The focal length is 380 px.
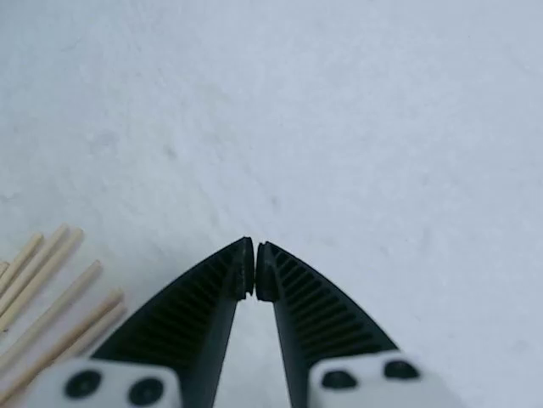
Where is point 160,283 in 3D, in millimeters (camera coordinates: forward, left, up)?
(218, 67, -45)

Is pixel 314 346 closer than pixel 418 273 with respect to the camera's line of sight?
Yes

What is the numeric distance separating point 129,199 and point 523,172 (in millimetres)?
224

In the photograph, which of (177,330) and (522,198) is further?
(522,198)

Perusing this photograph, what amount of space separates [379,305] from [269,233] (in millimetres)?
71

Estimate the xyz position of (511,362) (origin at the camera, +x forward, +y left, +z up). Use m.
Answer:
(0.190, -0.115, -0.078)

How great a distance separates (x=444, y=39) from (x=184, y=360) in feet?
0.76

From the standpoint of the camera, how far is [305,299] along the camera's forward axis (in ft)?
0.35

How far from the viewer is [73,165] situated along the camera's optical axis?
23.9 centimetres

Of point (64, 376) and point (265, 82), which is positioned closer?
point (64, 376)

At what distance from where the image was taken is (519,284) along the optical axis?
197 mm

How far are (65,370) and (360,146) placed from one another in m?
0.18

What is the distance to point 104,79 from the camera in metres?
0.25

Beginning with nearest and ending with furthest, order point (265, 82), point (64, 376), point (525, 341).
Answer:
point (64, 376) < point (525, 341) < point (265, 82)

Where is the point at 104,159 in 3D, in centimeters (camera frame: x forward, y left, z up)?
(23.7, 10.8, 2.8)

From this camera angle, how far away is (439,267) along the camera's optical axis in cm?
20.3

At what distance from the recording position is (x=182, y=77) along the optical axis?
0.24 m

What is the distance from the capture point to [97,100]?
246 mm

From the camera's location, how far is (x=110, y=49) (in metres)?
0.25

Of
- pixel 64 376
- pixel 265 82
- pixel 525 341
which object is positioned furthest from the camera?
pixel 265 82

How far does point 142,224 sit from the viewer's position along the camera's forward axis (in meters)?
0.23

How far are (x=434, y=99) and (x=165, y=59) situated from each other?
0.17m
